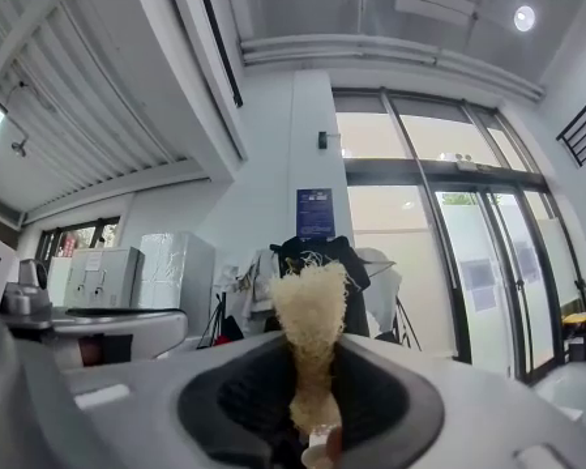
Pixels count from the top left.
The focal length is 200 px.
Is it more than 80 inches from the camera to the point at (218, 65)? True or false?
False
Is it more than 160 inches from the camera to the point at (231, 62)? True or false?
False
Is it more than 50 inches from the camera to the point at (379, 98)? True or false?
True
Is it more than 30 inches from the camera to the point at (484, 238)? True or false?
True
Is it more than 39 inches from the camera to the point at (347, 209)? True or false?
True
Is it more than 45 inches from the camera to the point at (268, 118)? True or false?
True
